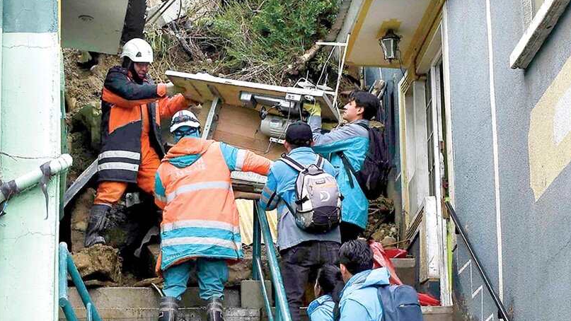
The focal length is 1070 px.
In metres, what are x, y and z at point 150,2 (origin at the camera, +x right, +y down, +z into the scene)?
(-1.93, -2.26, 15.34)

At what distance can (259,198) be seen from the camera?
8.63 metres

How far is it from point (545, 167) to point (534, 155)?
260 millimetres

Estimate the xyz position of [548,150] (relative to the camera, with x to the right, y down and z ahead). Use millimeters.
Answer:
(1517, -55, 6214)

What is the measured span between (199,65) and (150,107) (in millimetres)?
4935

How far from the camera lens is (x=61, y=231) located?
10.1m

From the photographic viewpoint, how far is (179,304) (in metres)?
8.57

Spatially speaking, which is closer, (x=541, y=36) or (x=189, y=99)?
(x=541, y=36)

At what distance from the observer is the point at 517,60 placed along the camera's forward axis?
6720 mm

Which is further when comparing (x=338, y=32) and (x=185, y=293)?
(x=338, y=32)

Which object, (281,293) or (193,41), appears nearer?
(281,293)

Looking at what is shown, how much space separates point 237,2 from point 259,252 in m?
7.15

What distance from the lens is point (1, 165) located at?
5.51 metres

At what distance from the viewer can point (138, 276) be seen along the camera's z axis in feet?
32.7

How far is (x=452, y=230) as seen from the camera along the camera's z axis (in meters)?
8.96

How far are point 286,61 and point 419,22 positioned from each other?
3909mm

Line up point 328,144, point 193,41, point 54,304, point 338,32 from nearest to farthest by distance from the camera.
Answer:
point 54,304, point 328,144, point 338,32, point 193,41

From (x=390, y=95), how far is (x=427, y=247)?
305 centimetres

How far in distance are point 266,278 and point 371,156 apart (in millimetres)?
1369

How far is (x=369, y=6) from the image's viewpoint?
9528 millimetres

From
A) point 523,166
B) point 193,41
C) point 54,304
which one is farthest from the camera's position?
point 193,41

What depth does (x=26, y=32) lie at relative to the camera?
224 inches

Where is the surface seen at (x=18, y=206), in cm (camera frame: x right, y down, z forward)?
(-137, 23, 550)
